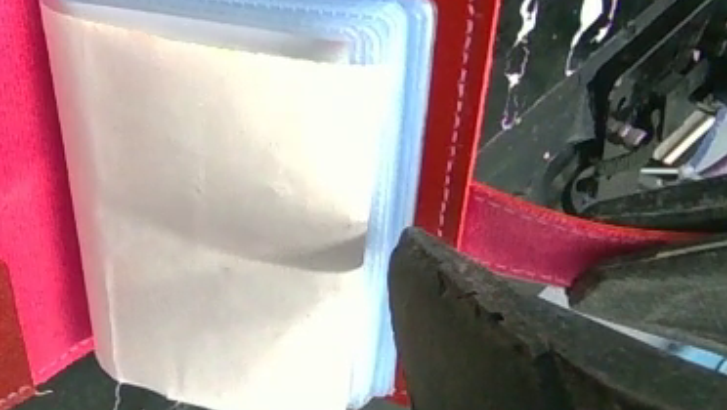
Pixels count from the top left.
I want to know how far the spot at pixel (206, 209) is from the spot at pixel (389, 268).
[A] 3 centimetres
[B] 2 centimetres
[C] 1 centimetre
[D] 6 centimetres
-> A
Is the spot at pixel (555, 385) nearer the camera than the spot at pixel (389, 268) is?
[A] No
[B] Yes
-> B
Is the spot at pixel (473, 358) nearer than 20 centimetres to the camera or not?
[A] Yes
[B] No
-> A
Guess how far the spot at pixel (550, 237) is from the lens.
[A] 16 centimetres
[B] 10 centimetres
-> A
